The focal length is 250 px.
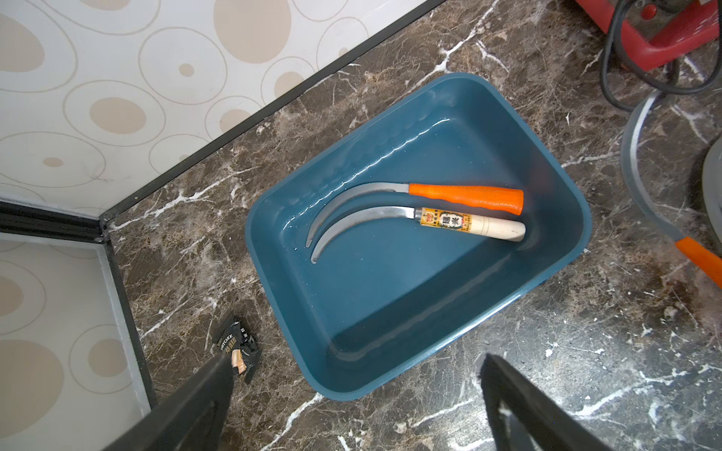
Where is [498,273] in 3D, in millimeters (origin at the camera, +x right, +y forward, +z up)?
(176, 317, -57)

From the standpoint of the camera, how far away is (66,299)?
0.391 m

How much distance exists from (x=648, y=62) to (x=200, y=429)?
1.826 feet

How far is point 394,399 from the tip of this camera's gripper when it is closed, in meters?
0.280

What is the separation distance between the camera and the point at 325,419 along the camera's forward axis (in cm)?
32.8

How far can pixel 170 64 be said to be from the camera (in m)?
0.333

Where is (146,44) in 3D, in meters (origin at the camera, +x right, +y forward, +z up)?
(-0.254, 0.304, 0.203)

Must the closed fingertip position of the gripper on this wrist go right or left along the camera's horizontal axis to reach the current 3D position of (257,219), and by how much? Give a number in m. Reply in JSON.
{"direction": "left", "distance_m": 0.128}

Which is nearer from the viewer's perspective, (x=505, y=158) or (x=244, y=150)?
(x=505, y=158)

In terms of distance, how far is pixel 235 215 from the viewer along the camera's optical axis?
0.400 meters

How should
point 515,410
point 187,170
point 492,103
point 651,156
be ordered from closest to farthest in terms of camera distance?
point 515,410 → point 492,103 → point 651,156 → point 187,170

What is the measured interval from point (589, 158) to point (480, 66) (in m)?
0.197

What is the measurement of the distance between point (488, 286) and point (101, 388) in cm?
56.6

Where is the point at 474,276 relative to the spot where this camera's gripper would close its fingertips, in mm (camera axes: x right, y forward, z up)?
(150, 231, -13)

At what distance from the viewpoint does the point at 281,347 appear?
352 mm

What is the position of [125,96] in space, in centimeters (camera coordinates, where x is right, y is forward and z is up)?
(-30.8, 33.4, 16.0)

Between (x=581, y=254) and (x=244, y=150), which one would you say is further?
(x=244, y=150)

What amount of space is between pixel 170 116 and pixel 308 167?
0.250 meters

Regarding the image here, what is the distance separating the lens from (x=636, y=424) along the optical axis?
283 mm

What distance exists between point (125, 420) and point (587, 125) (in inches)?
30.85

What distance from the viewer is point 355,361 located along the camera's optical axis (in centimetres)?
32.2

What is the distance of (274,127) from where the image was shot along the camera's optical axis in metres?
0.419

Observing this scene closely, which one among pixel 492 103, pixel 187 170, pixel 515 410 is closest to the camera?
pixel 515 410

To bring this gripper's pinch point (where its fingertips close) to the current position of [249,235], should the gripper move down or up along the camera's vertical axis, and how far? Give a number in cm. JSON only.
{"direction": "up", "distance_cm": 3.8}

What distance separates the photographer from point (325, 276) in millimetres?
357

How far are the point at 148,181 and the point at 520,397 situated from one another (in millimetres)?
587
